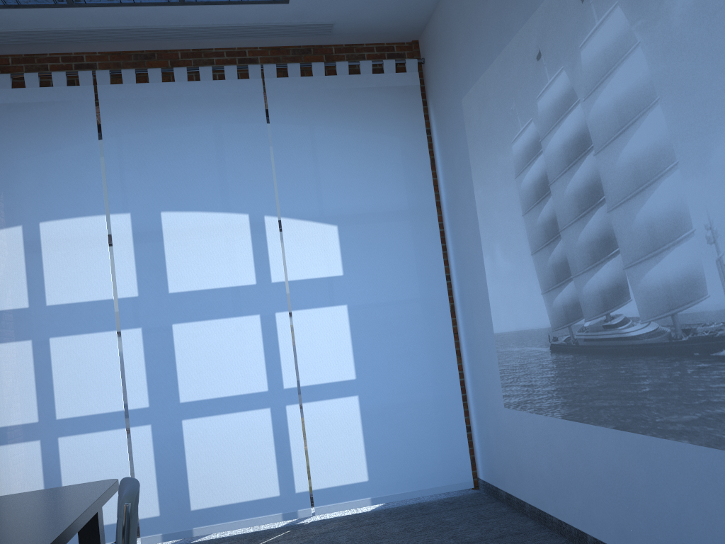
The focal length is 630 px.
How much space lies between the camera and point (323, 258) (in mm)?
5242

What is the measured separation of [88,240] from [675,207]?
414 cm

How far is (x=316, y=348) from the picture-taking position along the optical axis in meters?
5.16

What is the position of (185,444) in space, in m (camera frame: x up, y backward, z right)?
(-1.15, -4.90, -1.39)

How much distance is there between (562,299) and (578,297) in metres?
0.17

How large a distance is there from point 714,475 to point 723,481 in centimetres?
5

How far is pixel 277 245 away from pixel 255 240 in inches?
7.0

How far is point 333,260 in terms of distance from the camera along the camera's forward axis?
17.2 ft

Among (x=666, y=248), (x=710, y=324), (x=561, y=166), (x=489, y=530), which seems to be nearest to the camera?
(x=710, y=324)

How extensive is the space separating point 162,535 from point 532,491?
279cm

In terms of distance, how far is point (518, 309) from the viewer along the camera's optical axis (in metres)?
4.23

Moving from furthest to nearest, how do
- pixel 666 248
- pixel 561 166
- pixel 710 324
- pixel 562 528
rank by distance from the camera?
pixel 562 528 → pixel 561 166 → pixel 666 248 → pixel 710 324

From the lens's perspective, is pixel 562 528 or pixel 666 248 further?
pixel 562 528

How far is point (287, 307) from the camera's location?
16.9 ft

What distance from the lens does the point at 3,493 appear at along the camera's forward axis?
4.64 metres

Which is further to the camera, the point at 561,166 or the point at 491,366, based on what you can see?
the point at 491,366

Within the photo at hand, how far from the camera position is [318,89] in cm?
537

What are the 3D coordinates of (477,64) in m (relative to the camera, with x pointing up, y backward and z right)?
(1.65, -4.45, 0.82)

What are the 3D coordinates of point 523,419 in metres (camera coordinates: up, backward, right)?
(-0.85, -4.34, 1.11)

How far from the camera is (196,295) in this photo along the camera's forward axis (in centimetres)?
503

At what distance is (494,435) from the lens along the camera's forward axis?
490 centimetres

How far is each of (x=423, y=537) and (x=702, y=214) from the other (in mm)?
2798
